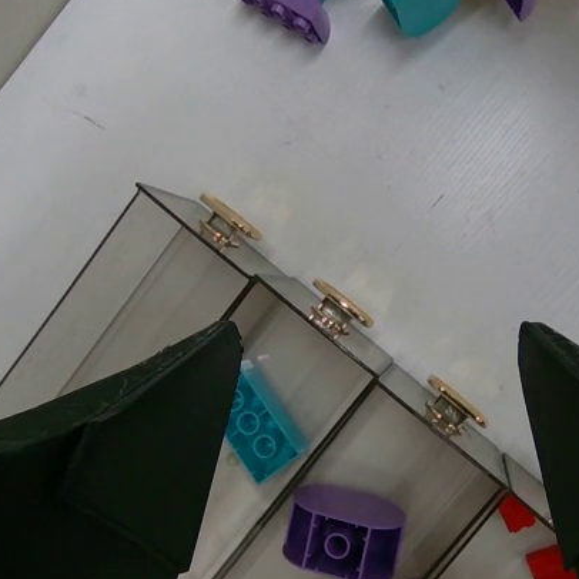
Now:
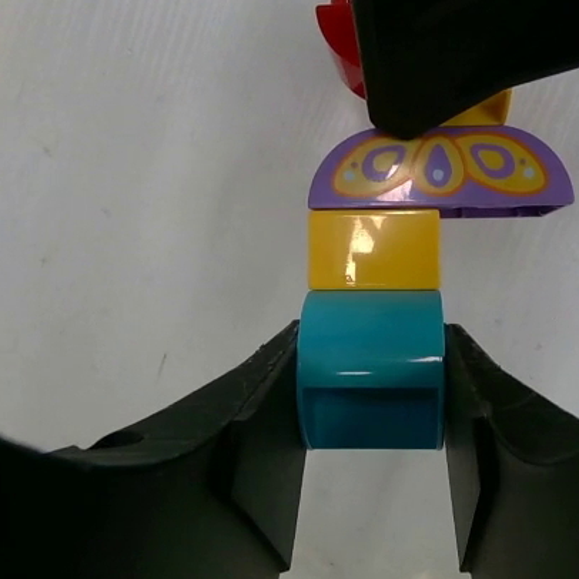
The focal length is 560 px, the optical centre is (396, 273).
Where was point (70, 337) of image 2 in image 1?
[381, 161]
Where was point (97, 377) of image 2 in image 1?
[388, 194]
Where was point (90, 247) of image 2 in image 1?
[421, 106]
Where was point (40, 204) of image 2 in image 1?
[399, 68]
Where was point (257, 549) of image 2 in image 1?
on the gripper
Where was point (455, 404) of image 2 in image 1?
on the gripper
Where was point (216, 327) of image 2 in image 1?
[485, 187]
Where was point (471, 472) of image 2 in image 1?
on the gripper
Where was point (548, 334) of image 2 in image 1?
out of view
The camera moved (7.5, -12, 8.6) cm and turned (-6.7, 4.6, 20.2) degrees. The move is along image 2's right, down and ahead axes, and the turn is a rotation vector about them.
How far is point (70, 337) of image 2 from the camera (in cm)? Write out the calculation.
In image 1: (381, 161)
Lens distortion: small
With the camera's turn undone = (381, 161) rotated by (6.7, -4.6, -20.2) degrees = (285, 112)
Disparity in y = 112 - 337 = -225 px
Pixels from centre = 112 - 273 = -161 px
Depth = (focal length * move down - pixels from centre * move ahead) / disparity = (560 * (-12) - (-161) * 8.6) / (-225) = (-6720 - (-1384.6)) / (-225) = -5335.4 / (-225) = 23.7 cm
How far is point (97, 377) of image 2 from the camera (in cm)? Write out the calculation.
In image 1: (388, 194)
Lens distortion: small
With the camera's turn undone = (388, 194) rotated by (6.7, -4.6, -20.2) degrees = (304, 142)
Disparity in y = 142 - 377 = -235 px
Pixels from centre = 142 - 273 = -131 px
Depth = (focal length * move down - pixels from centre * move ahead) / disparity = (560 * (-12) - (-131) * 8.6) / (-235) = (-6720 - (-1126.6)) / (-235) = -5593.4 / (-235) = 23.8 cm
